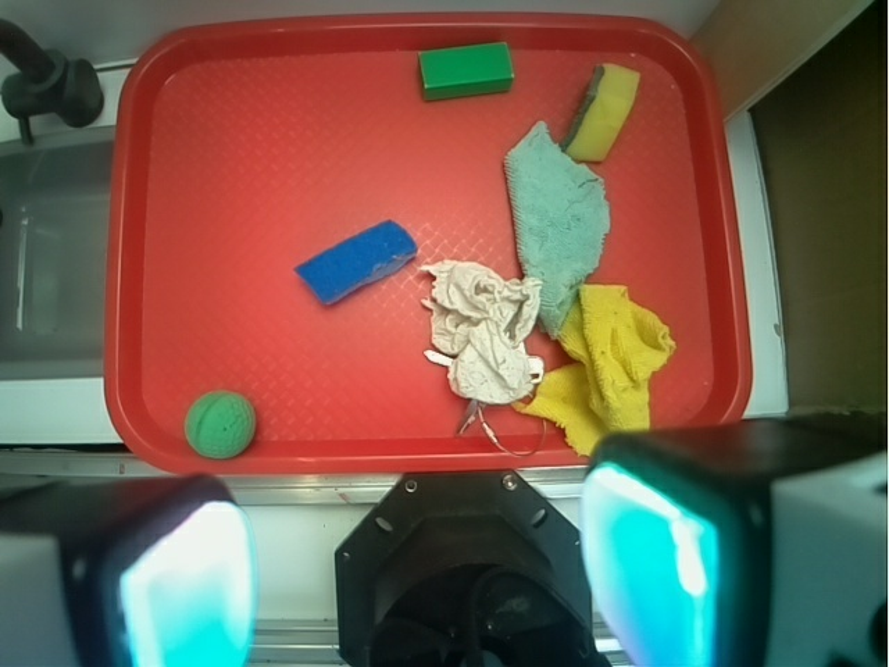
the green sponge near (606, 113) physical width: 25 mm.
real distance the green sponge near (606, 113) to the green block near (466, 68): 96 mm.
the green block near (466, 68) span across: 34 mm.
gripper opening for the teal cloth near (557, 224): 61 mm.
the green block near (466, 68) length: 61 mm.
